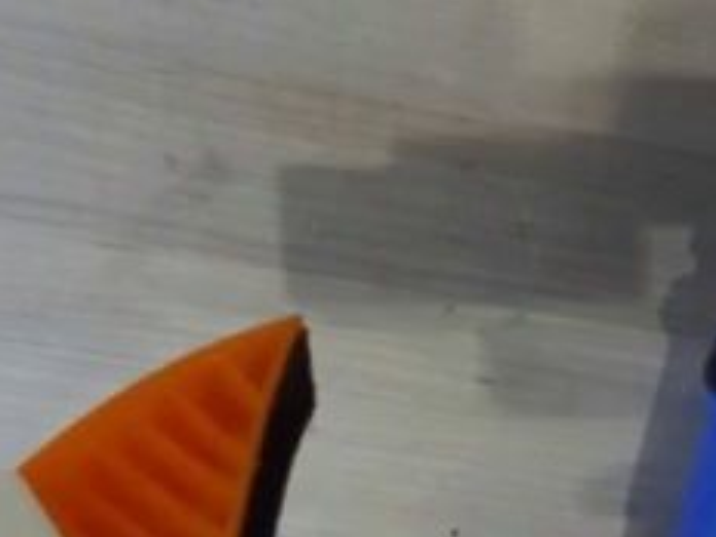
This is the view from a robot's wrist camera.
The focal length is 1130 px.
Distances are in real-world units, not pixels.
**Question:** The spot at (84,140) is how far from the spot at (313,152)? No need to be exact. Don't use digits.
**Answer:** Five centimetres.

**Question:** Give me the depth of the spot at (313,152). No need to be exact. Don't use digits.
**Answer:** Twenty-seven centimetres.

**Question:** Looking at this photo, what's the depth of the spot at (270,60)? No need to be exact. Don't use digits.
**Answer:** Twenty-six centimetres.

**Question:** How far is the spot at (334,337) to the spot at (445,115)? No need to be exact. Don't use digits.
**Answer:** Six centimetres.

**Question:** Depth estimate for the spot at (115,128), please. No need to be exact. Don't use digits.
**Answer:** Twenty-seven centimetres.

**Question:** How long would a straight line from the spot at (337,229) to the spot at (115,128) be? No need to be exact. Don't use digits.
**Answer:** Five centimetres.

